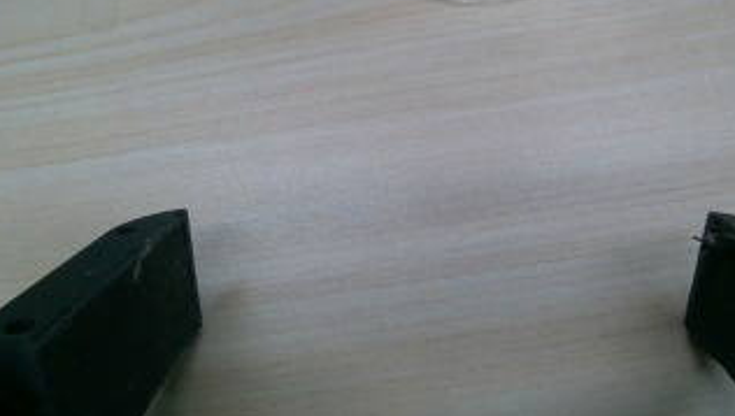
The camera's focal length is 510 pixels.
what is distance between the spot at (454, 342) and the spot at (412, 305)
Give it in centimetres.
1.1 centimetres

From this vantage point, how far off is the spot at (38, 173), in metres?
0.117 metres

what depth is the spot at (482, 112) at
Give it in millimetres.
116 millimetres

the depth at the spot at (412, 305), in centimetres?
9.8 centimetres

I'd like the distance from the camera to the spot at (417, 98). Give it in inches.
4.7 inches

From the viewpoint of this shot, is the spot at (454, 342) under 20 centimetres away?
yes

